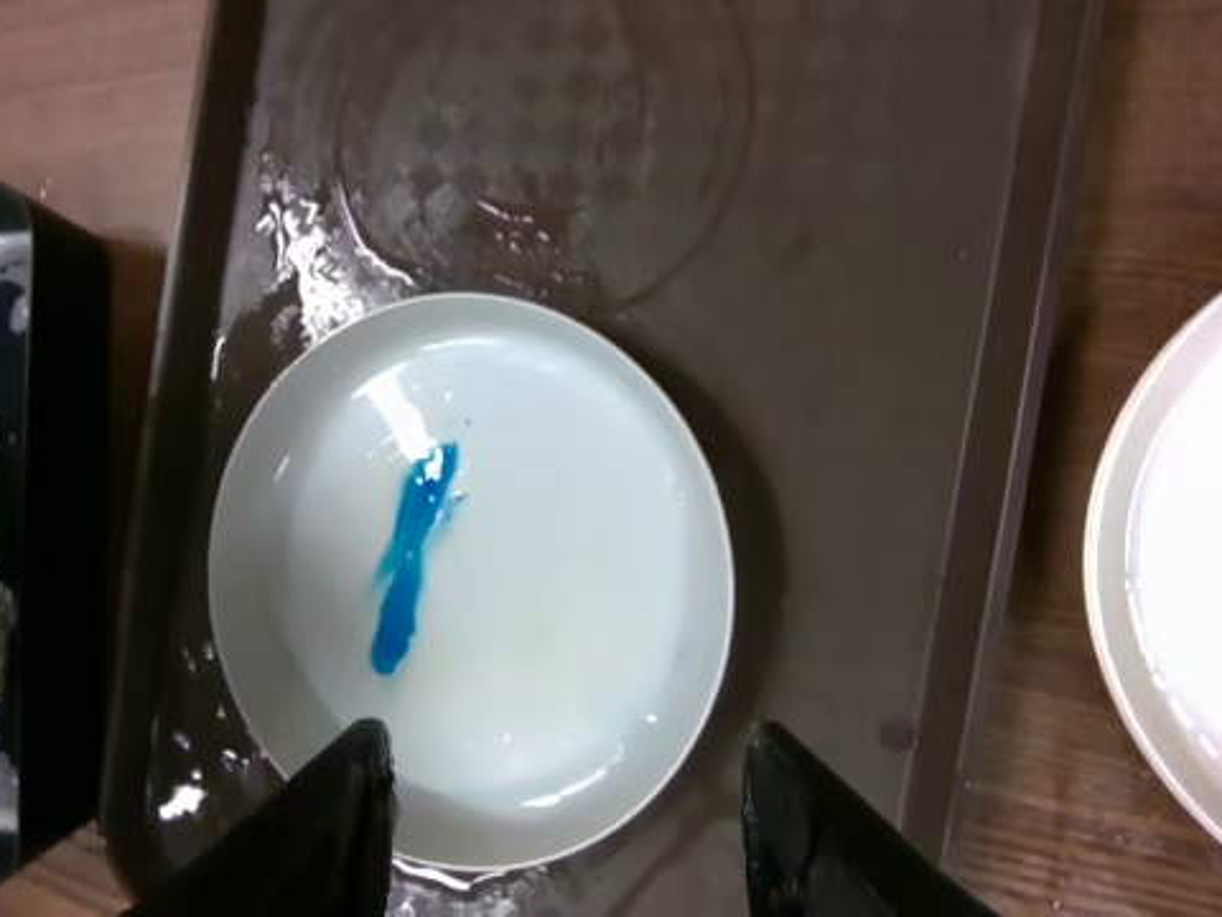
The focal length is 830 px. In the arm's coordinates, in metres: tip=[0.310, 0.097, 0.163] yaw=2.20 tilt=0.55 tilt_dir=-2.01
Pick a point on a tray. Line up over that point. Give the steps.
Tray: pixel (754, 179)
Spot straight below the gripper: (721, 594)
Gap right in the image: about 0.010 m
Gap up in the image: about 0.130 m
Image right, in the arm's axes = (cos(yaw), sin(yaw)) = (cos(2.20), sin(2.20)) = (-0.589, 0.808)
Image up, in the arm's axes = (-sin(yaw), cos(yaw)) = (-0.808, -0.589)
Move = gap right * image right + gap up * image up = 0.010 * (-0.589, 0.808) + 0.130 * (-0.808, -0.589) = (-0.111, -0.068) m
Target = tip + move = (0.310, 0.097) + (-0.111, -0.068) = (0.199, 0.029) m
Length of the move = sqrt((-0.111)^2 + (-0.068)^2) = 0.130 m
Lined up already (within 0.02 m)? 0.130 >= 0.02, so no
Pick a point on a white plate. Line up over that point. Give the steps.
White plate: pixel (543, 696)
Spot straight below the gripper: (721, 594)
Gap right in the image: about -0.060 m
Gap up in the image: about -0.037 m
Image right, in the arm's axes = (cos(yaw), sin(yaw)) = (cos(2.20), sin(2.20)) = (-0.589, 0.808)
Image up, in the arm's axes = (-sin(yaw), cos(yaw)) = (-0.808, -0.589)
Move = gap right * image right + gap up * image up = -0.060 * (-0.589, 0.808) + (-0.037) * (-0.808, -0.589) = (0.065, -0.027) m
Target = tip + move = (0.310, 0.097) + (0.065, -0.027) = (0.375, 0.070) m
Length of the move = sqrt(0.065^2 + (-0.027)^2) = 0.070 m
Lined up already (within 0.02 m)? 0.070 >= 0.02, so no
